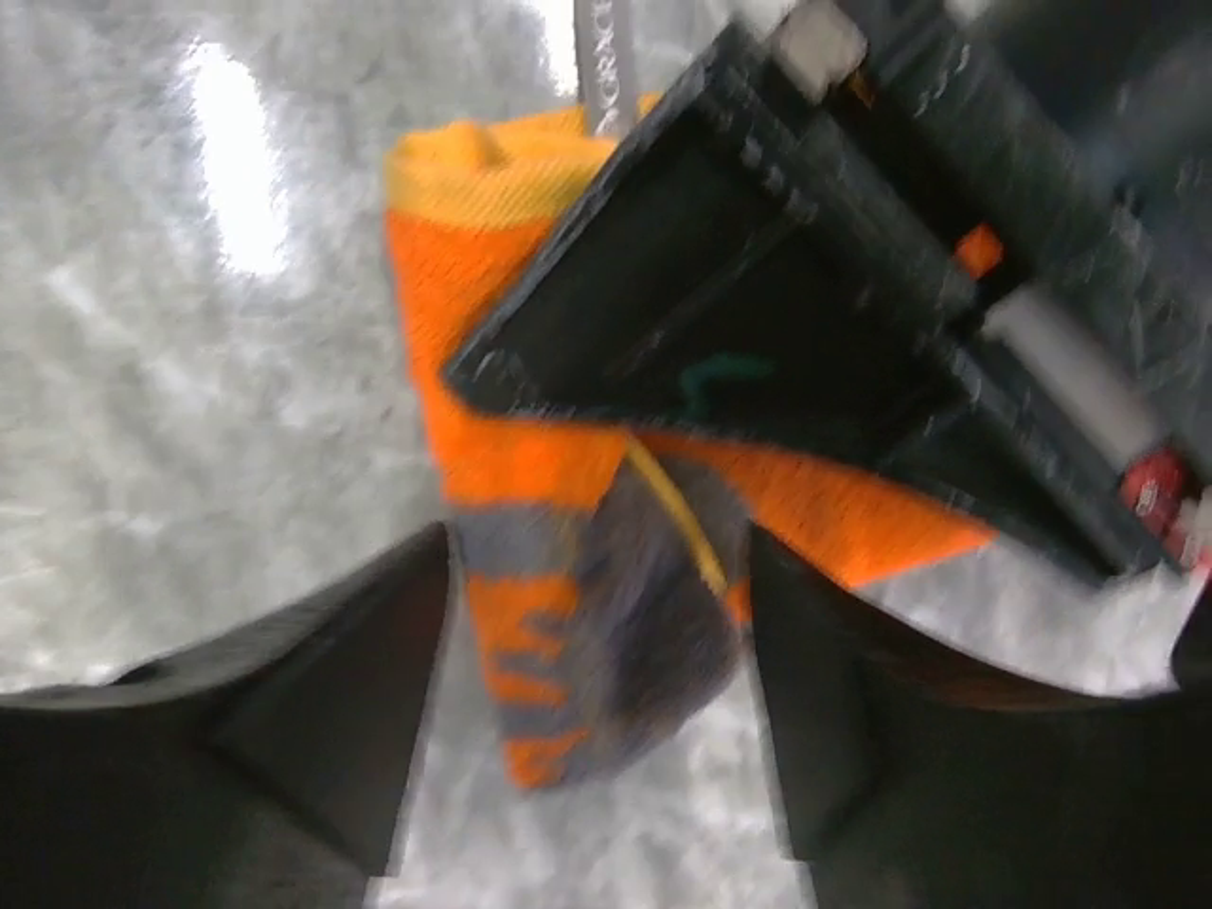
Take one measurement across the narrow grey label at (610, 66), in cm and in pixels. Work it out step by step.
Actual span ~ 1.3 cm
Opposite edges: (578, 69), (633, 65)
Span in the image = sqrt((633 - 578)**2 + (69 - 65)**2) = 55 px
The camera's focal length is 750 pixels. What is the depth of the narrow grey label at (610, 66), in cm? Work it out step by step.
Distance from the camera = focal length * actual span / span in the image = 750 * 1.3 / 55 = 17.7 cm
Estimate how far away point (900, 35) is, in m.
0.08
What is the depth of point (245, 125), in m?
0.15
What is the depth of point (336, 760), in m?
0.09
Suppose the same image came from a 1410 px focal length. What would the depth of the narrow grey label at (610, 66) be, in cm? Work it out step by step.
Distance from the camera = focal length * actual span / span in the image = 1410 * 1.3 / 55 = 33.3 cm
